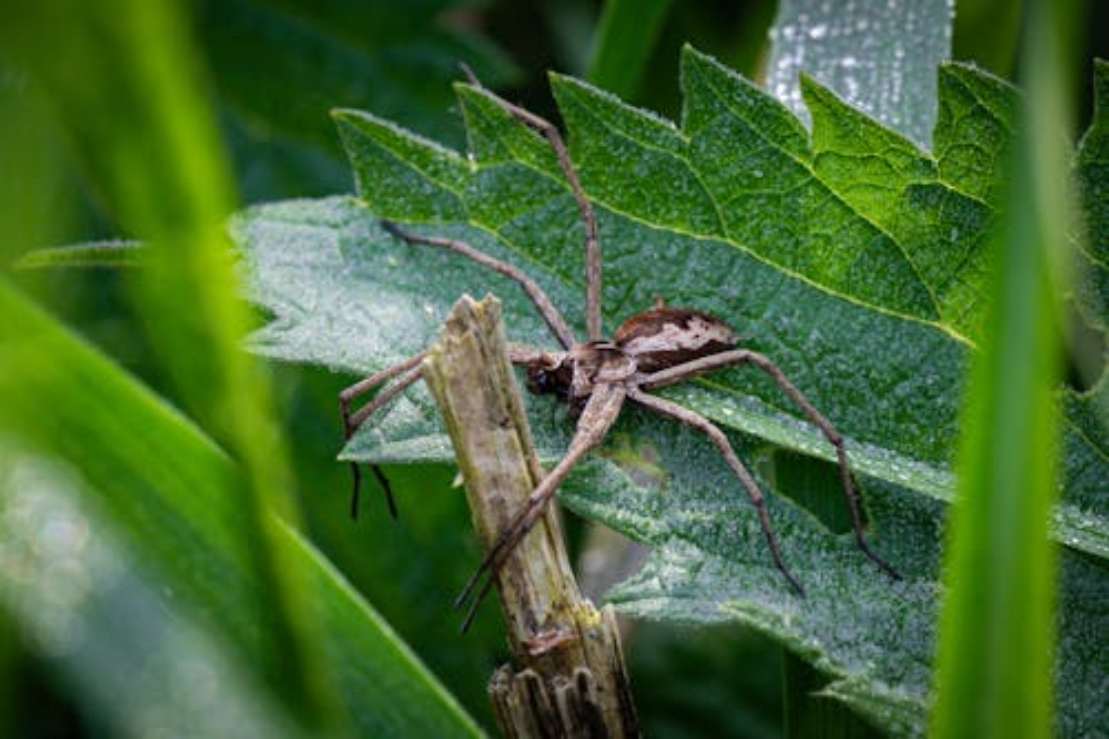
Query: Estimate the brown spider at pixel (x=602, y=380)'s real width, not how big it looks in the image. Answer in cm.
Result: 3.6 cm
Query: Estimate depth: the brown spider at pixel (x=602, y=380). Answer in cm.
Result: 13.7 cm
